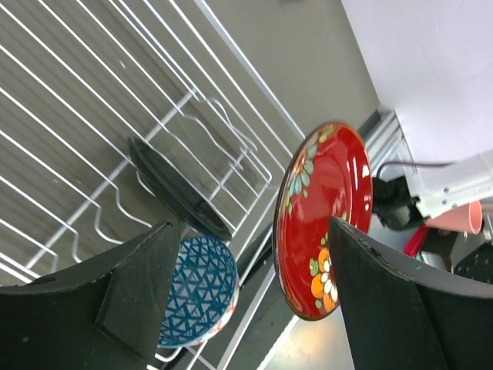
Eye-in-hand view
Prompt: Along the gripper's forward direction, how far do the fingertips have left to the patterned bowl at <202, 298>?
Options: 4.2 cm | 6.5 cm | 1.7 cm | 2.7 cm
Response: 2.7 cm

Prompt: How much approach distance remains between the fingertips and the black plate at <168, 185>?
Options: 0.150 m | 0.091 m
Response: 0.091 m

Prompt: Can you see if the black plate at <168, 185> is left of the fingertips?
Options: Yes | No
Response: Yes

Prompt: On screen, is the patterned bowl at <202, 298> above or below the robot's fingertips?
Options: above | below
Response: below

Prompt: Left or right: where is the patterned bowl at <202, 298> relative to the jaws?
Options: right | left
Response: left

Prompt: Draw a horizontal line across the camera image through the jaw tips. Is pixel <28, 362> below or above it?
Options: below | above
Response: below

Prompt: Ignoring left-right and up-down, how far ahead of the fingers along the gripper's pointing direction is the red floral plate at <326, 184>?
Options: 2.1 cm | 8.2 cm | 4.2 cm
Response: 8.2 cm

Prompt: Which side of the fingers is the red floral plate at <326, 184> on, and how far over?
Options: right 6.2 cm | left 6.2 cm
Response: right 6.2 cm

